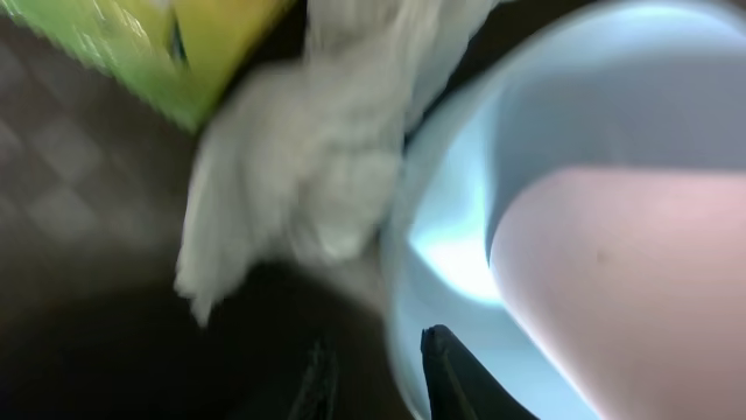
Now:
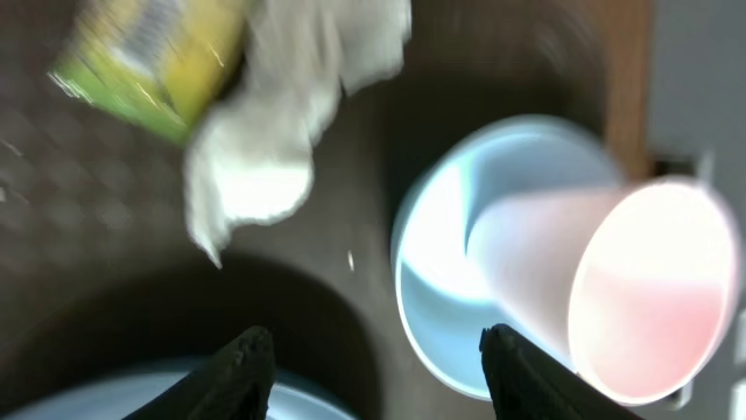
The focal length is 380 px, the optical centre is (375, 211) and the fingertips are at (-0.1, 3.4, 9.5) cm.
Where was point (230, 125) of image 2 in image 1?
[286, 94]
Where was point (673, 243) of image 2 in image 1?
out of view
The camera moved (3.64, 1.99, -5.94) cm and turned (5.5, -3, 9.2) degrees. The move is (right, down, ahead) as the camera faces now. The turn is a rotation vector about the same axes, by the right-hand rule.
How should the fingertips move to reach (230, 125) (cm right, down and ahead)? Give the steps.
Same point in image 1: (286, 94)
Lens distortion: small
Corrected for the turn = (286, 94) rotated by (-5.5, 3, -9.2) degrees = (294, 147)
Shift in x = 294 - 230 = 64 px
Pixels from centre = 294 - 375 = -81 px
Depth = (focal length * move right - pixels from centre * move ahead) / shift = (380 * 3.64 - (-81) * (-5.94)) / 64 = (1383.2 - 481.14) / 64 = 902.06 / 64 = 14.1 cm
Right of the camera = (x - centre x) * depth / focal length = (230 - 375) * 14.1 / 380 = -5.4 cm
Down from the camera = (y - centre y) * depth / focal length = (125 - 211) * 14.1 / 380 = -3.2 cm
From the fingertips = (right, down, depth) - fingertips = (-5.4, -3.2, 14.1) - (-0.1, 3.4, 9.5) = (-5.3, -6.6, 4.6) cm
Between the fingers? no
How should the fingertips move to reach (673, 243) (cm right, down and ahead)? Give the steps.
Same point in image 1: out of view, so can't triangulate
Depth ~ 13.6 cm
Right of the camera = (x - centre x) * depth / focal length = (673 - 375) * 13.6 / 380 = 10.7 cm
Down from the camera = (y - centre y) * depth / focal length = (243 - 211) * 13.6 / 380 = 1.1 cm
From the fingertips = (right, down, depth) - fingertips = (10.7, 1.1, 13.6) - (-0.1, 3.4, 9.5) = (10.8, -2.3, 4.1) cm
Between the fingers? no
